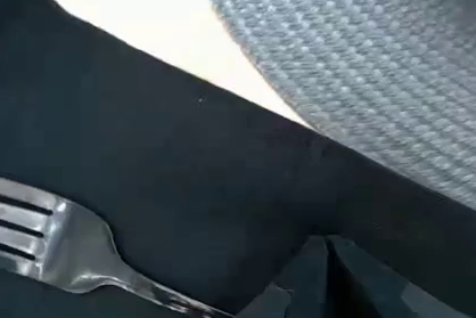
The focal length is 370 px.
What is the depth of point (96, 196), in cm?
11.1
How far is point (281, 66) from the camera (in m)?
0.115
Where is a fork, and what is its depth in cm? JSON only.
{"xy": [65, 255], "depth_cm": 10.9}
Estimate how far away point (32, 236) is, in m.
0.109
